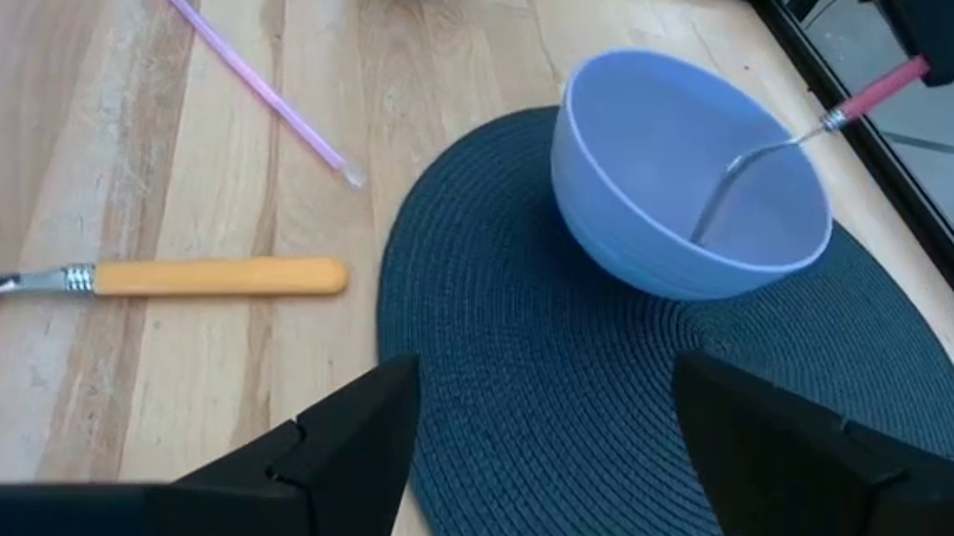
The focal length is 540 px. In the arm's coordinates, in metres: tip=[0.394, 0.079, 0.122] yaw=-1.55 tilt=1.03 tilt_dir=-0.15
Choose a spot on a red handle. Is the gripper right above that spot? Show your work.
Red handle: at (884, 89)
Spot straight below the gripper: (429, 518)
Gap right in the image: about 0.178 m
Gap up in the image: about 0.170 m
Image right, in the arm's axes = (cos(yaw), sin(yaw)) = (cos(-1.55), sin(-1.55)) = (0.021, -1.000)
Image up, in the arm's axes = (-sin(yaw), cos(yaw)) = (1.000, 0.021)
Move = gap right * image right + gap up * image up = 0.178 * (0.021, -1.000) + 0.170 * (1.000, 0.021) = (0.174, -0.174) m
Goal = tip + move = (0.394, 0.079) + (0.174, -0.174) = (0.568, -0.095) m
Distance to move = sqrt(0.174^2 + (-0.174)^2) = 0.246 m
Lined up (within 0.02 m)? 0.246 >= 0.02, so no
